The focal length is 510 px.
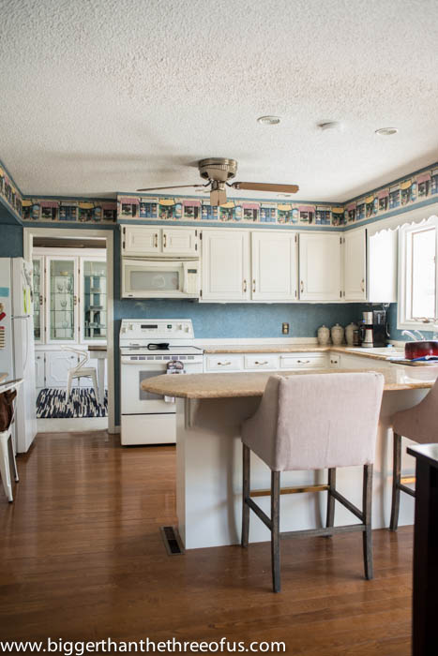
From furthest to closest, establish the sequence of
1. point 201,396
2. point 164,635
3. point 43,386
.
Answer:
1. point 43,386
2. point 201,396
3. point 164,635

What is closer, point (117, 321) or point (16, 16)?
point (16, 16)

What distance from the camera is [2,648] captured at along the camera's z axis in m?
1.83

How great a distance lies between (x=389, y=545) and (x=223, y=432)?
41.2 inches

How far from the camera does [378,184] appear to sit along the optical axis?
183 inches

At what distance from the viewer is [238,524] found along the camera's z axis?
2.65 m

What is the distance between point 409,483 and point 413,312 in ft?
7.38

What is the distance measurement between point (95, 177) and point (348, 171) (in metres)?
2.16

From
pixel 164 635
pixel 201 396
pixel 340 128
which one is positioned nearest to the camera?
pixel 164 635

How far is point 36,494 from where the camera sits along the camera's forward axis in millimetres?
3416

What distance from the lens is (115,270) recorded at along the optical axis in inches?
206

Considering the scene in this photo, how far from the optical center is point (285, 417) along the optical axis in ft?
6.93

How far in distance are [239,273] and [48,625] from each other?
12.2 ft

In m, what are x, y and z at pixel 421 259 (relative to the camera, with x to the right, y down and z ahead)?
(1.83, -0.62, 4.56)

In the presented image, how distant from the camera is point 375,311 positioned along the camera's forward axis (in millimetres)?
4953

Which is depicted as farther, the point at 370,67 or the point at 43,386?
the point at 43,386

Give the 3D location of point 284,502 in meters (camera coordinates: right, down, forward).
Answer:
(0.35, 0.93, 2.70)

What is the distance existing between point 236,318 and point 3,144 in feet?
9.31

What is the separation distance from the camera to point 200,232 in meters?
5.06

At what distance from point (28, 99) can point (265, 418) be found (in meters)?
2.17

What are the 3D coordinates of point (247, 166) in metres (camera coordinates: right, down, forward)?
(0.23, -1.32, 4.14)

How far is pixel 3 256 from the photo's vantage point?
5008 millimetres

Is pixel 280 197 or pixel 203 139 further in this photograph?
pixel 280 197
